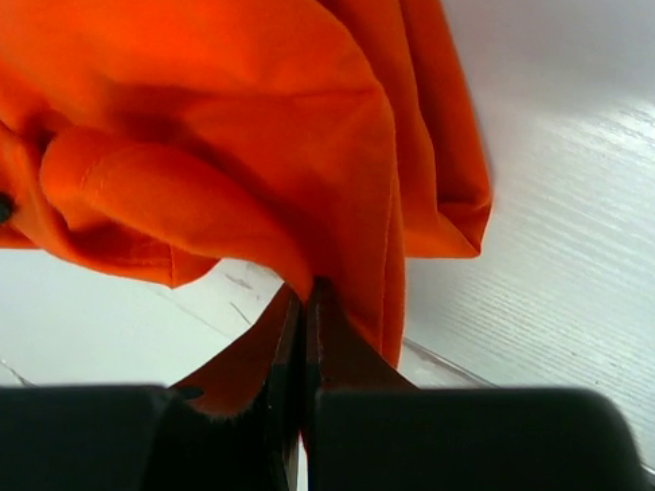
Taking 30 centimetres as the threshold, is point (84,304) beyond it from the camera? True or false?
true
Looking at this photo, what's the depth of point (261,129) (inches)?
6 inches
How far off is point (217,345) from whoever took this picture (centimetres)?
38 centimetres
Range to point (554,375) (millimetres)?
233 millimetres
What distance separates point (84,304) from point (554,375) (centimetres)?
40 centimetres
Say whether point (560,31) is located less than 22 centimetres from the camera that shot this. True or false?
true
